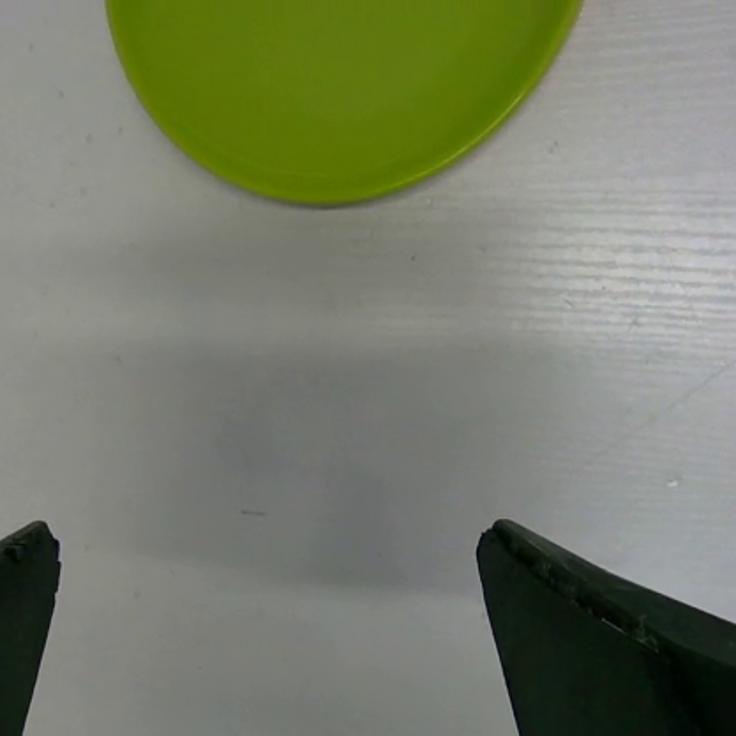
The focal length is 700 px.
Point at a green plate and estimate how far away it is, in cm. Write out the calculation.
Location: (311, 101)
Edges: (142, 101), (519, 101)
Span in pixels = 519 - 142 = 377 px
Real span: about 12.3 cm
Depth = focal length * real span / span in pixels = 700 * 12.3 / 377 = 22.8 cm
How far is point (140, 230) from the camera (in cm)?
26.3
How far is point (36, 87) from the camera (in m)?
0.26
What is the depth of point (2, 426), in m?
0.30
